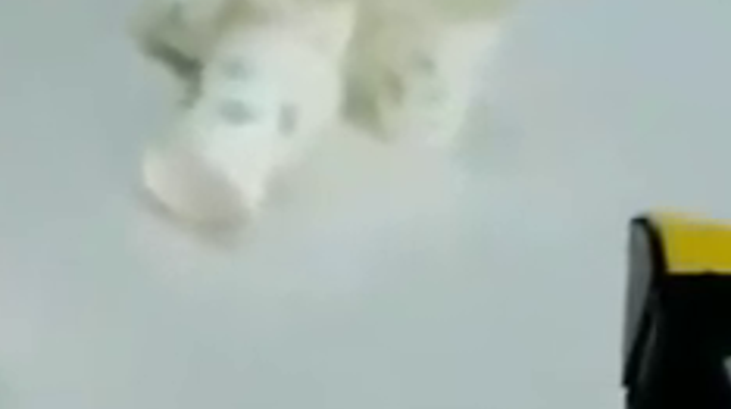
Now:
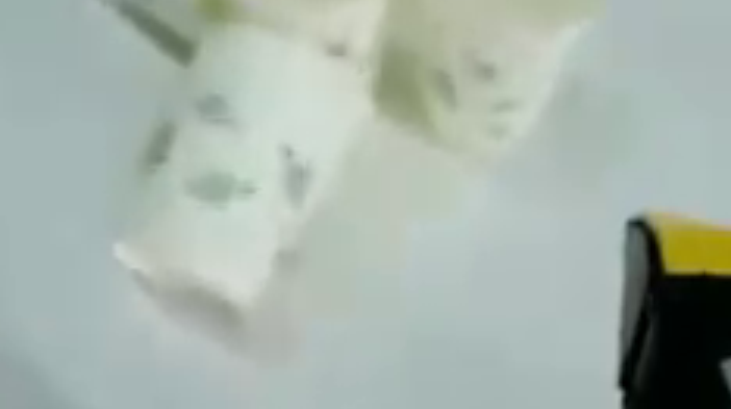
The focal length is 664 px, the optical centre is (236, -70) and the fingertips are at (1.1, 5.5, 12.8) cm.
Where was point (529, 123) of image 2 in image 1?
[458, 123]
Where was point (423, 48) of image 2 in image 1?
[377, 66]
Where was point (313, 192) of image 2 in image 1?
[300, 131]
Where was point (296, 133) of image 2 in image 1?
[289, 88]
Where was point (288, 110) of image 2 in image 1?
[284, 73]
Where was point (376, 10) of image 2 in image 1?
[347, 23]
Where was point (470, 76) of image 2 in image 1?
[414, 70]
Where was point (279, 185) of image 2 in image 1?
[276, 123]
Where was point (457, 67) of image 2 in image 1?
[405, 65]
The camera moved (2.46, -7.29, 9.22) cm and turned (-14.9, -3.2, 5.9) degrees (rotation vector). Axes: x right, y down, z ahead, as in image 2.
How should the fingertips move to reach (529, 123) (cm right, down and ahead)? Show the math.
Match in image 1: (458, 123)
Lens distortion: large, but it mostly cancels out here
Without the rotation = (458, 123) rotated by (14.9, 3.2, -5.9) degrees = (501, -78)
Shift in y = -78 - 123 = -201 px
Pixels from centre = -78 - (-70) = -8 px
Depth = (focal length × move down - pixels from centre × move ahead) / shift = (664 × (-7.29) - (-8) × 9.22) / (-201) = (-4840.56 - (-73.76)) / (-201) = -4766.8 / (-201) = 23.7 cm
Right of the camera ≈ 11.6 cm
Down from the camera ≈ 7.7 cm
From the fingertips = (right, down, depth) - fingertips = (11.6, 7.7, 23.7) - (1.1, 5.5, 12.8) = (10.5, 2.2, 10.9) cm
Would closing now pinch that exact spot? no
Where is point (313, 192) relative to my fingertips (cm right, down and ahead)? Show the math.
Match in image 1: (300, 131)
Lens distortion: large, but it mostly cancels out here
Without the rotation = (300, 131) rotated by (14.9, 3.2, -5.9) degrees = (345, -56)
Shift in y = -56 - 192 = -248 px
Pixels from centre = -56 - (-70) = 14 px
Depth = (focal length × move down - pixels from centre × move ahead) / shift = (664 × (-7.29) - 14 × 9.22) / (-248) = (-4840.56 - 129.08) / (-248) = -4969.64 / (-248) = 20.0 cm
Right of the camera ≈ 2.5 cm
Down from the camera ≈ 8.4 cm
From the fingertips = (right, down, depth) - fingertips = (2.5, 8.4, 20.0) - (1.1, 5.5, 12.8) = (1.4, 2.9, 7.2) cm
Would closing now pinch that exact spot? no
